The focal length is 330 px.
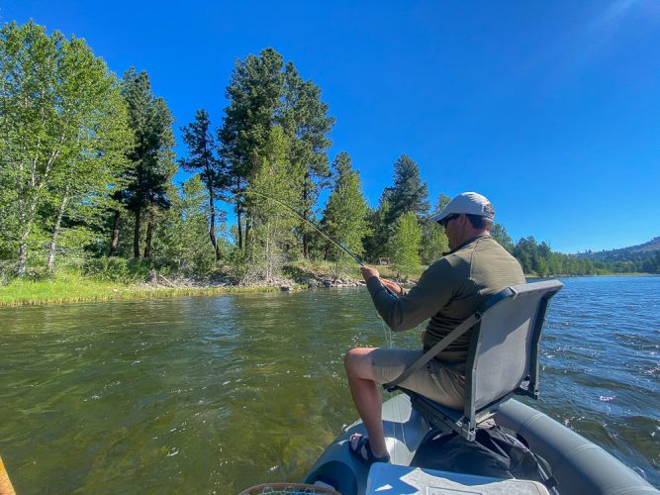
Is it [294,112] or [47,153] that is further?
[294,112]

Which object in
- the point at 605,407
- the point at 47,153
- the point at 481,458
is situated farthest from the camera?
the point at 47,153

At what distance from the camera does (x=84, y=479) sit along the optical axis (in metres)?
2.61

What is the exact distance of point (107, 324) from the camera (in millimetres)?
9180

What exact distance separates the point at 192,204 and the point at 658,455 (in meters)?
26.6

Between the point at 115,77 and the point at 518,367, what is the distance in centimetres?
2262

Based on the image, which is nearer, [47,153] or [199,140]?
[47,153]

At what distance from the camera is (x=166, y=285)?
870 inches

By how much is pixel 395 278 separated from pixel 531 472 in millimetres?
39562

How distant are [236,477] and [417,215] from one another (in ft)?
178

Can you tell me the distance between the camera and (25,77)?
15.5 metres

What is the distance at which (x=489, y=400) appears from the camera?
6.82ft

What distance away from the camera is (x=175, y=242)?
2456 centimetres

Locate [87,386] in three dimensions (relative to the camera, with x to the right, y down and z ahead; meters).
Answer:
(-3.31, 1.90, 4.56)

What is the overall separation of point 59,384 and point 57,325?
5430 millimetres

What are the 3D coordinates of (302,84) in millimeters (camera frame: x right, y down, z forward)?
(-2892, -16990, 34875)

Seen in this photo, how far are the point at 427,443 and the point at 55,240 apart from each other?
20189mm

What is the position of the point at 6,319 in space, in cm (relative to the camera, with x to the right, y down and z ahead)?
(-928, 206, 959)

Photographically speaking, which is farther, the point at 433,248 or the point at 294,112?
the point at 433,248

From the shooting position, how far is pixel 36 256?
53.9 feet

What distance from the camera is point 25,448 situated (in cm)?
299

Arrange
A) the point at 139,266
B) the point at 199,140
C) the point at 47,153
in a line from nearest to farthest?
1. the point at 47,153
2. the point at 139,266
3. the point at 199,140

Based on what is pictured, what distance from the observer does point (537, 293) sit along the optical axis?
2018 millimetres
